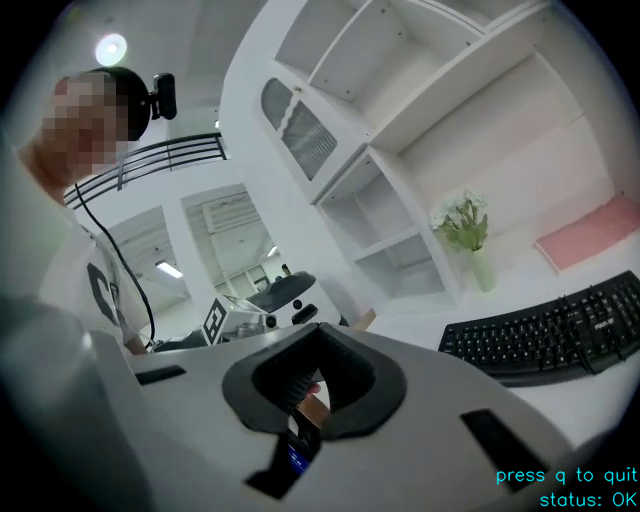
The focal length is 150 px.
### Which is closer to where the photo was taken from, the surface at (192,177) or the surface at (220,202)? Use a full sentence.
Of the two, the surface at (192,177) and the surface at (220,202), the one nearest the camera is the surface at (192,177).

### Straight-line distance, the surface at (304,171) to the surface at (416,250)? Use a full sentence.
Measured point to point, the surface at (304,171) and the surface at (416,250) are 55.2 centimeters apart.

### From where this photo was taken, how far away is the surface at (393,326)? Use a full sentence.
Relative to the camera, the surface at (393,326) sits at a depth of 44.9 centimeters.

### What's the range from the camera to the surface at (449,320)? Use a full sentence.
Relative to the camera, the surface at (449,320) sits at a depth of 31.0 centimeters.

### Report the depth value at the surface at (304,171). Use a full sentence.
Looking through the camera, the surface at (304,171) is about 52.2 centimeters away.

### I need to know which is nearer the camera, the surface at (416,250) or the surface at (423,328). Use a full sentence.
Of the surface at (416,250) and the surface at (423,328), the shallower in depth is the surface at (423,328).

